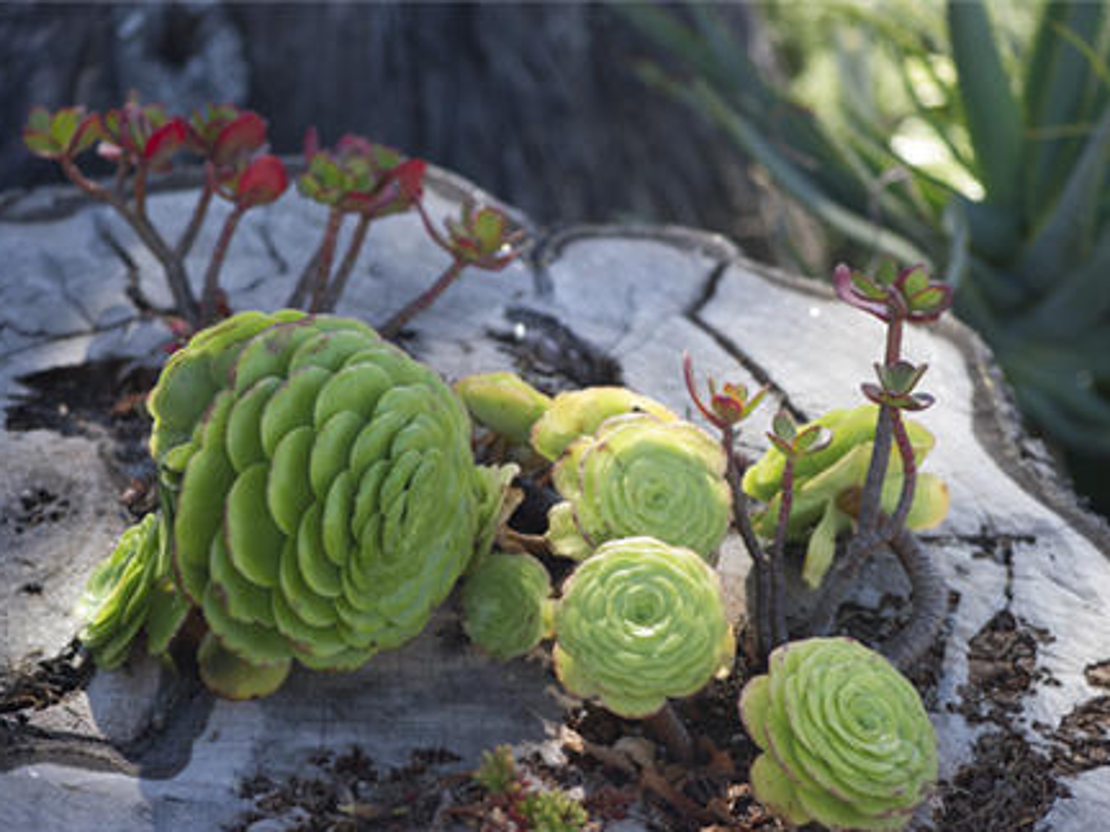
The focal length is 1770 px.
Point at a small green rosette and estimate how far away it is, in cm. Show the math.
Location: (309, 491)
Endpoints: (294, 312), (325, 666)
Size in pixels = √((325 - 294)² + (666 - 312)²) = 355 px
Physical size ≈ 12.5 cm
Depth = focal length · physical size / size in pixels = 1770 · 12.5 / 355 = 62.3 cm
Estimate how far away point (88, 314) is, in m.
0.823
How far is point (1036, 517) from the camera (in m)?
0.749
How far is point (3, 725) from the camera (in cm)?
62.0
